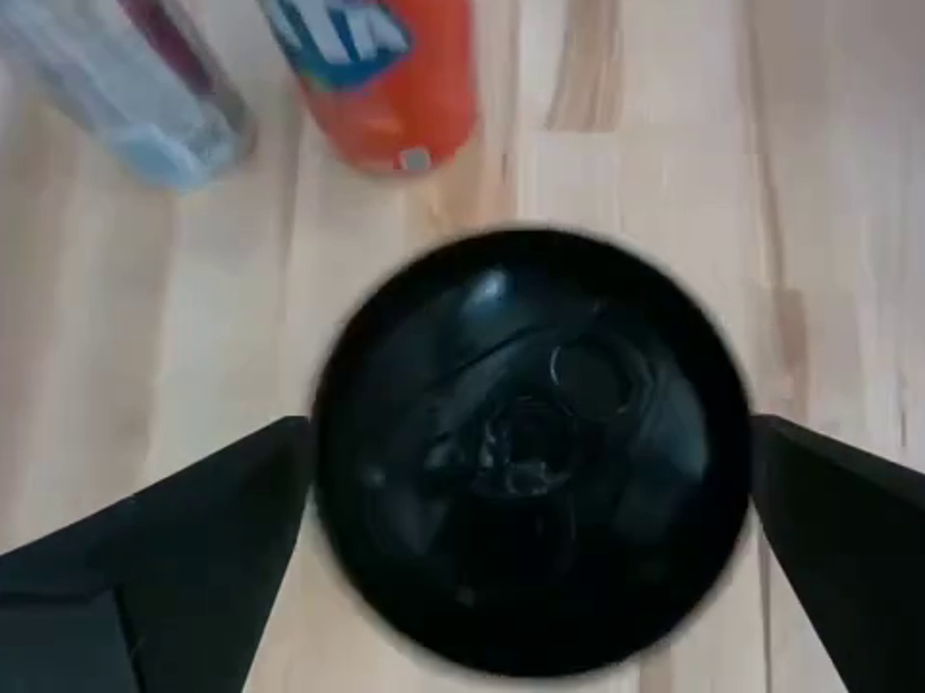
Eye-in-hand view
**How far ahead of your fingertips is the canned beverage near (376, 51), counting only the way the gripper faces? A rough figure will do.**
About 9 cm.

**Tell me the horizontal and vertical moves to align the end effector with the canned beverage near (376, 51). A rough figure will do.**
Left by 4 cm and up by 7 cm.

